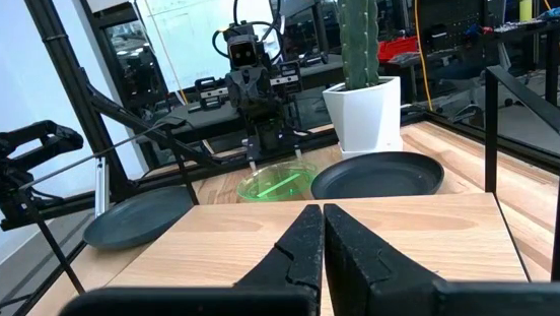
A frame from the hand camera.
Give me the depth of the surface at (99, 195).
approx. 0.698 m
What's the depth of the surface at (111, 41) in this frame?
approx. 3.509 m
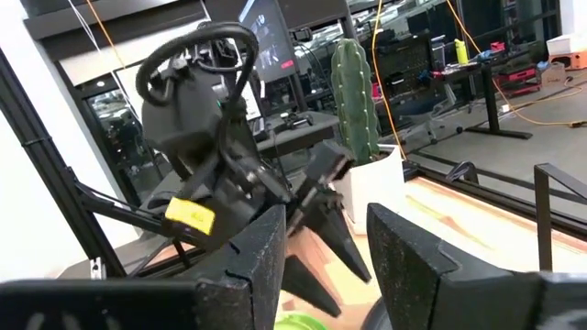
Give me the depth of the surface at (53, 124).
approx. 2.924 m
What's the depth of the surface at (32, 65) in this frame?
approx. 2.852 m
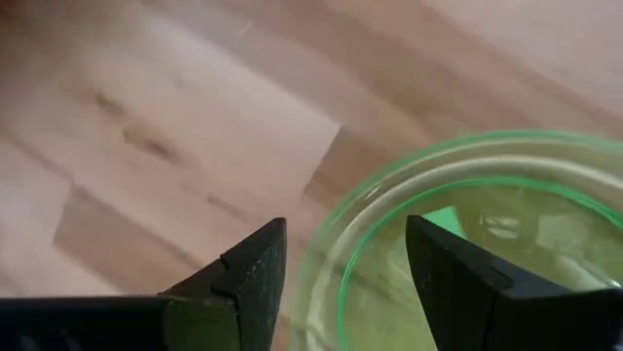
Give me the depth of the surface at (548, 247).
approx. 0.128 m
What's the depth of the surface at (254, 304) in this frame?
approx. 0.069 m
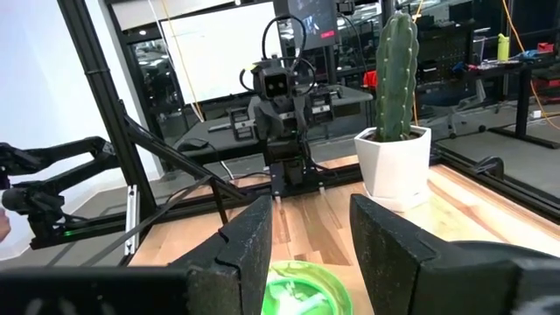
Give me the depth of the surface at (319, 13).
approx. 1.040 m
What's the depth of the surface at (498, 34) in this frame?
approx. 2.566 m
